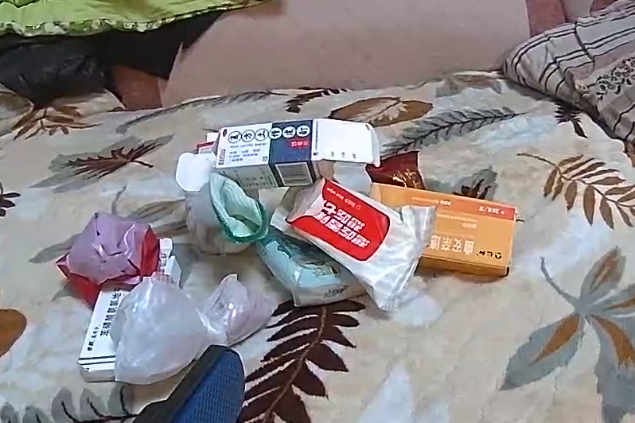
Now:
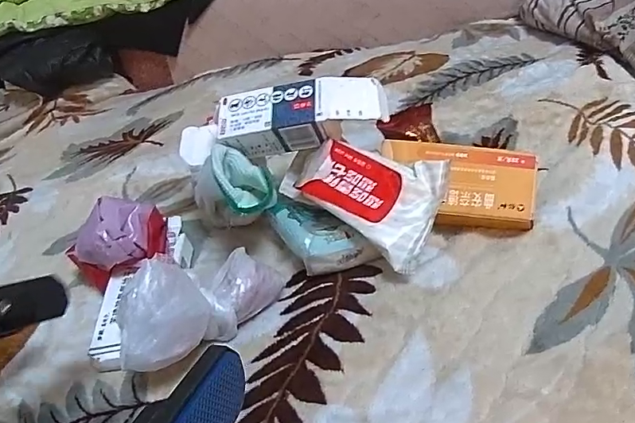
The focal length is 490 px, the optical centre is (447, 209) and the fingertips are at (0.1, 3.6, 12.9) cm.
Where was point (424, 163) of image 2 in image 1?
[411, 208]
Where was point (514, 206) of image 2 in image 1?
[492, 253]
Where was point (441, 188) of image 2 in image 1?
[425, 232]
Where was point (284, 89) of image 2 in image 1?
[282, 126]
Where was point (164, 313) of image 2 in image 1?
[163, 329]
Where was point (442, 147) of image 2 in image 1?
[426, 194]
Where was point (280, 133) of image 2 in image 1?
[276, 169]
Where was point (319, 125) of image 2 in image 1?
[314, 164]
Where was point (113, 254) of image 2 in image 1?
[107, 269]
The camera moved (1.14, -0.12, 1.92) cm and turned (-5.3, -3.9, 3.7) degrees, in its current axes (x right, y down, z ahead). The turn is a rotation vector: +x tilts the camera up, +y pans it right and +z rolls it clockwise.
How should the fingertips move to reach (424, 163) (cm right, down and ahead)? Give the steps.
In image 1: (411, 208)
Lens distortion: small
Corrected for the turn = (411, 208) rotated by (5.3, 3.9, -3.7) degrees = (443, 164)
Disparity in x = 443 - 424 = 19 px
Pixels from centre = 443 - 447 = -4 px
Depth = (focal length * move right - pixels from centre * move ahead) / disparity = (490 * 1.14 - (-4) * 1.92) / 19 = (558.6 - (-7.68)) / 19 = 566.28 / 19 = 29.8 cm
Right of the camera = (x - centre x) * depth / focal length = (424 - 447) * 29.8 / 490 = -1.4 cm
Down from the camera = (y - centre y) * depth / focal length = (163 - 209) * 29.8 / 490 = -2.8 cm
From the fingertips = (right, down, depth) - fingertips = (-1.4, -2.8, 29.8) - (0.1, 3.6, 12.9) = (-1.5, -6.4, 16.9) cm
Between the fingers? no
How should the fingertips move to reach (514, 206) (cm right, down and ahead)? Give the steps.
In image 1: (492, 253)
Lens distortion: small
Corrected for the turn = (492, 253) rotated by (5.3, 3.9, -3.7) degrees = (527, 204)
Disparity in x = 527 - 514 = 13 px
Pixels from centre = 527 - 447 = 80 px
Depth = (focal length * move right - pixels from centre * move ahead) / disparity = (490 * 1.14 - 80 * 1.92) / 13 = (558.6 - 153.6) / 13 = 405 / 13 = 31.2 cm
Right of the camera = (x - centre x) * depth / focal length = (514 - 447) * 31.2 / 490 = 4.3 cm
Down from the camera = (y - centre y) * depth / focal length = (206 - 209) * 31.2 / 490 = -0.2 cm
From the fingertips = (right, down, depth) - fingertips = (4.3, -0.2, 31.2) - (0.1, 3.6, 12.9) = (4.2, -3.8, 18.3) cm
Between the fingers? no
